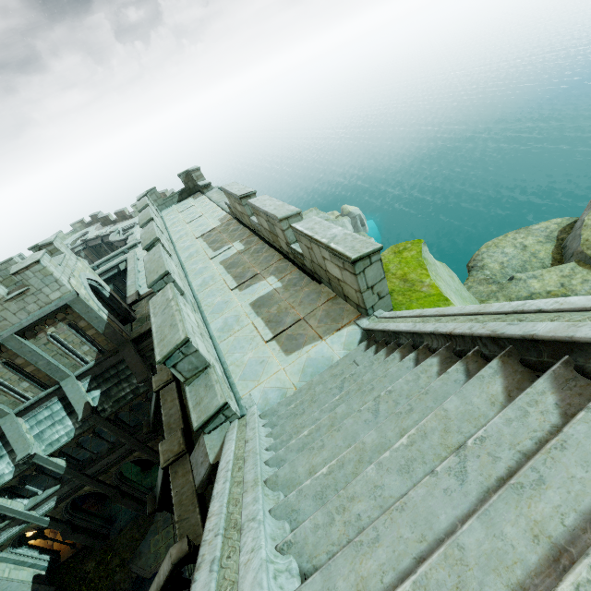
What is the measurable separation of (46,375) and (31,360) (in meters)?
1.26

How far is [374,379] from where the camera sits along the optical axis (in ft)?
11.7

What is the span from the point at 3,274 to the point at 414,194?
212ft

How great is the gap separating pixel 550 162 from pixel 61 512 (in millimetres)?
87020

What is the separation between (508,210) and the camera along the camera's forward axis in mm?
48781

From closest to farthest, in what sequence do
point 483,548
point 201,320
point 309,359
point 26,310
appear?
point 483,548
point 309,359
point 201,320
point 26,310

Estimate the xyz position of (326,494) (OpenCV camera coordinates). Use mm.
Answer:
(232, 1494, 2219)

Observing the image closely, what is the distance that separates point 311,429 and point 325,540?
51.4 inches

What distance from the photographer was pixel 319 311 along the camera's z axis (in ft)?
20.2

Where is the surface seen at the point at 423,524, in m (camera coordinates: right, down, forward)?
(0.68, 1.21, 1.57)

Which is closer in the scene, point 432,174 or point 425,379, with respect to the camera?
point 425,379

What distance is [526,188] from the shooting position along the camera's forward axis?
49.8 metres

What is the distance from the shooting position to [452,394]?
7.33 feet

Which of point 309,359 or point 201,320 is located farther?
point 201,320

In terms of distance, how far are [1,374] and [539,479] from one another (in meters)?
20.0

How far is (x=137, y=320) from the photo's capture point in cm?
1873

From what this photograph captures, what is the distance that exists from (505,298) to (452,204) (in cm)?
5160

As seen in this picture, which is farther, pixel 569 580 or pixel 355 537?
pixel 355 537

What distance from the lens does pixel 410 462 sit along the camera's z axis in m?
2.00

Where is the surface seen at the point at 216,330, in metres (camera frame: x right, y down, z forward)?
(-1.86, 0.81, 6.95)

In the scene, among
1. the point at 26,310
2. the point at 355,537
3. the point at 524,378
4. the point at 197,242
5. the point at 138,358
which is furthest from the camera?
the point at 138,358

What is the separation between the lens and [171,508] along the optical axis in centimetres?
1063

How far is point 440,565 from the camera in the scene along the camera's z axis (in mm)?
1279
